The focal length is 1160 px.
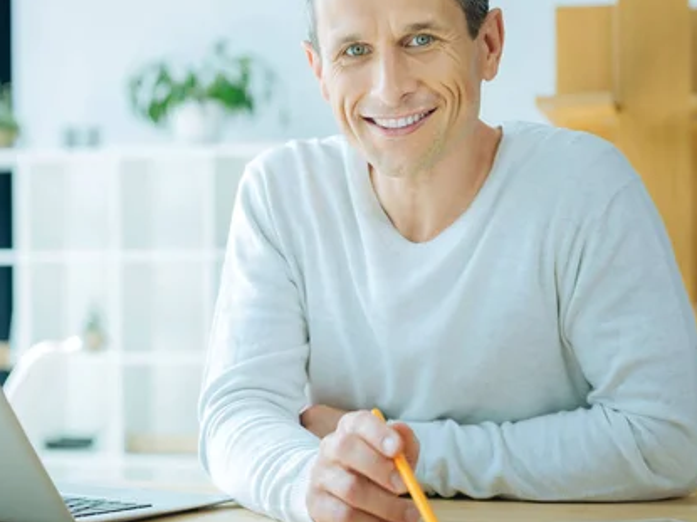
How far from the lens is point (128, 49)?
16.4 ft

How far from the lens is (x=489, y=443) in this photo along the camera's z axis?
4.22 ft

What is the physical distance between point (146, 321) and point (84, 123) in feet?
3.33

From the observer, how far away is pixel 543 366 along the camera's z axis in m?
1.44

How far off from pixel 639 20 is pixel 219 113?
8.33ft

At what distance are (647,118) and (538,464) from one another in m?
1.15

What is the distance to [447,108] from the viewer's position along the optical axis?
56.3 inches

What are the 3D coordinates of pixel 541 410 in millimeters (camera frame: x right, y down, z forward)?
(240, 186, 1463)

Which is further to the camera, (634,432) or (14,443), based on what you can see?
(634,432)

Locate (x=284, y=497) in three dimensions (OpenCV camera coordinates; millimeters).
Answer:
(-61, 225, 1106)

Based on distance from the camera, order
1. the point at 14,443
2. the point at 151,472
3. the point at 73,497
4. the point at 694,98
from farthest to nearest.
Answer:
1. the point at 151,472
2. the point at 694,98
3. the point at 73,497
4. the point at 14,443

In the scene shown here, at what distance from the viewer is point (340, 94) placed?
55.8 inches

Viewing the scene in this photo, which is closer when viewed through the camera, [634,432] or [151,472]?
[634,432]

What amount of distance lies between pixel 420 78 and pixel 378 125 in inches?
3.1

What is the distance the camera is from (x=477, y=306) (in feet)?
4.74

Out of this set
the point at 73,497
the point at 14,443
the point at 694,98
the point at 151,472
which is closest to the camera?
the point at 14,443

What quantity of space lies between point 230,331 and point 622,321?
0.46 metres

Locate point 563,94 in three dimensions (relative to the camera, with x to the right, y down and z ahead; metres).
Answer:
(0.42, -0.32, 2.28)

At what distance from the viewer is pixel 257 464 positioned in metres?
1.19

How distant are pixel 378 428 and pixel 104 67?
171 inches

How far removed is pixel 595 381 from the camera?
140cm

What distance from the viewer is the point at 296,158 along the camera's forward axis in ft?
5.18
